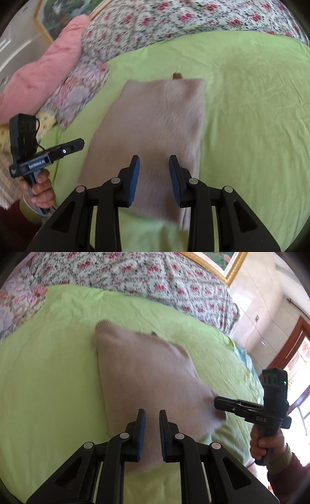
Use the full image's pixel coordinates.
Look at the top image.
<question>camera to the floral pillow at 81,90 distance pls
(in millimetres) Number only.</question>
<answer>551</answer>
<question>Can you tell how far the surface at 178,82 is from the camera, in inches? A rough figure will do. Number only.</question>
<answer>9</answer>
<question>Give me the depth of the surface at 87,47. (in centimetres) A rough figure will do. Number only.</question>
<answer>53</answer>
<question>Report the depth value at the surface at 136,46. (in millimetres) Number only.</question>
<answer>479</answer>
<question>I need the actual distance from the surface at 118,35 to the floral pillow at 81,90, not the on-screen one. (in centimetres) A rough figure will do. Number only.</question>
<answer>36</answer>
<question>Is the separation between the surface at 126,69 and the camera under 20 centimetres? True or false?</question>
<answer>false</answer>
